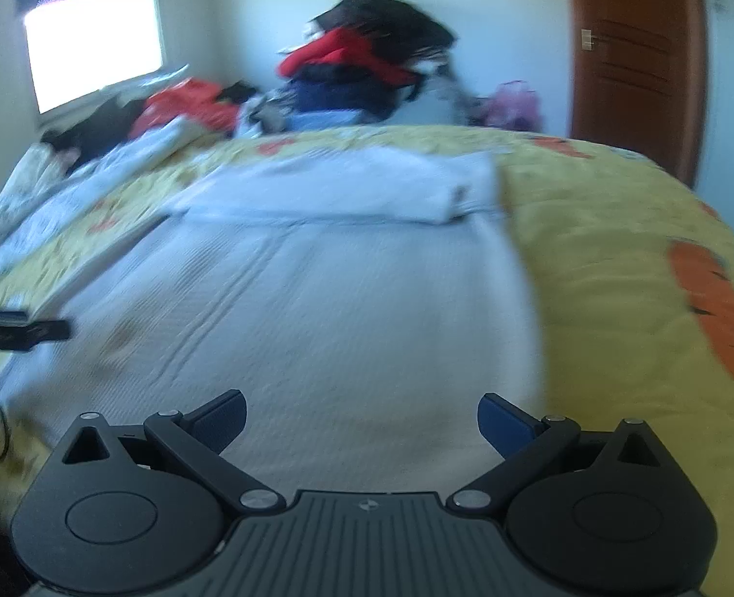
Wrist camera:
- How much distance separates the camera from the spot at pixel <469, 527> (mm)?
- It's roughly 48mm from the lens.
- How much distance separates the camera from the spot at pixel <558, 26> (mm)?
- It's roughly 1535mm from the lens.
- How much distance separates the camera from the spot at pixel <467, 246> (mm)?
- It's roughly 310mm from the lens.
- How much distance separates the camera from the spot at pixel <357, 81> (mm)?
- It's roughly 1571mm from the lens.
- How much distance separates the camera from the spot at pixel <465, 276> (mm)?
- It's roughly 278mm from the lens.
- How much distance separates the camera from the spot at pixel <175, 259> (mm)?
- It's roughly 349mm from the lens.
